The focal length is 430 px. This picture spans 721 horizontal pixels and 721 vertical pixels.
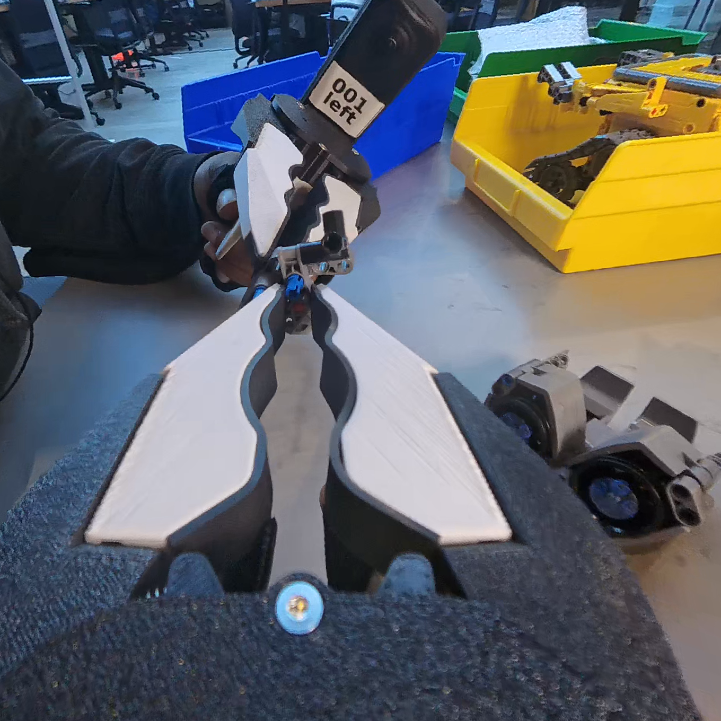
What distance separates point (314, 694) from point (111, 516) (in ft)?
0.13

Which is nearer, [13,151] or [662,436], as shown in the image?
[662,436]

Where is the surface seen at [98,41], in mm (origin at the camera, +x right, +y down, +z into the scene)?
(-2163, -2633, 3069)

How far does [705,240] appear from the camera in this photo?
0.36 meters

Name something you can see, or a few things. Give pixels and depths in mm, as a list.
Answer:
- blue plastic bin [406, 120]: 487 mm
- yellow plastic bin [654, 196]: 313 mm

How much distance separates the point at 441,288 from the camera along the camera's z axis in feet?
1.11

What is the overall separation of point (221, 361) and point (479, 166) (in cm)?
38.6

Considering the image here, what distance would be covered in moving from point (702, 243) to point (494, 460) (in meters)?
0.38

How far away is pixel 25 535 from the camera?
0.06 m

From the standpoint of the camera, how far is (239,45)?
3.42 meters

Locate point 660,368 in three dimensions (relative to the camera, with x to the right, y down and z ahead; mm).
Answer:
(174, 2, 282)

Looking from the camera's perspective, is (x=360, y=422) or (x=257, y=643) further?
(x=360, y=422)

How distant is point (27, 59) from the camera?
95.50 inches

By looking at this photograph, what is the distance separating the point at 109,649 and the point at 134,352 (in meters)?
0.27

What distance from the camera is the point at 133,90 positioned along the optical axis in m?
3.76

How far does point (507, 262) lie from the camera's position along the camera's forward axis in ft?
1.20

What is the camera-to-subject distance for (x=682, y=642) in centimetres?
17.9
